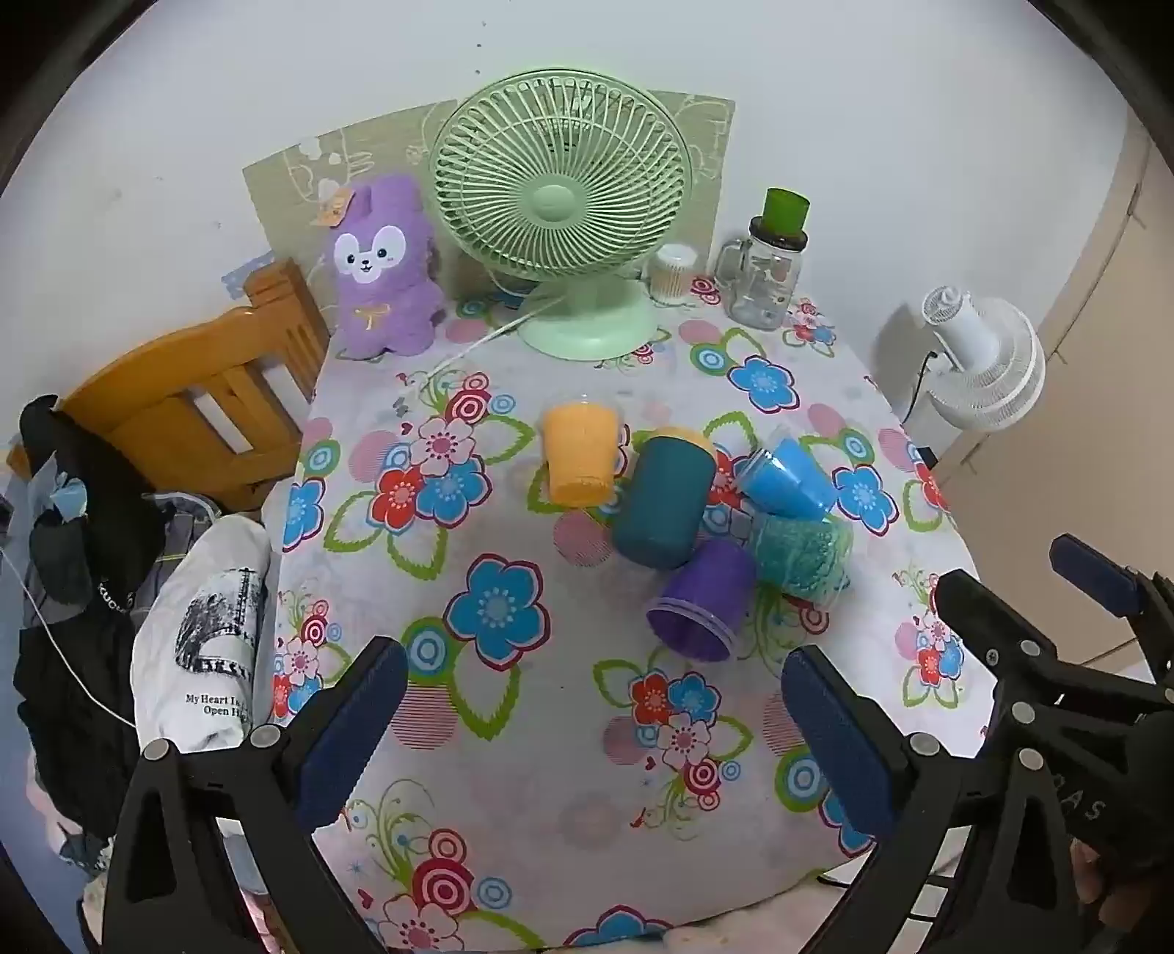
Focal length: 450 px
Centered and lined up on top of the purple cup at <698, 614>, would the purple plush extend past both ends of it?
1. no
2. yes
2. yes
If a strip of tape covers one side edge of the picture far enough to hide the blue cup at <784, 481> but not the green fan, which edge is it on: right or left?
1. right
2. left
1. right
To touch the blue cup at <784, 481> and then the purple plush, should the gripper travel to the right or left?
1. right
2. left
2. left
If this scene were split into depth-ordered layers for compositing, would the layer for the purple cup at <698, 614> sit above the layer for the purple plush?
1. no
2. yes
2. yes
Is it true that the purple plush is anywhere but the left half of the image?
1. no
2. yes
1. no
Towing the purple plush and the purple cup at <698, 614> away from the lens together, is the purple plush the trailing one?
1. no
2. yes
1. no
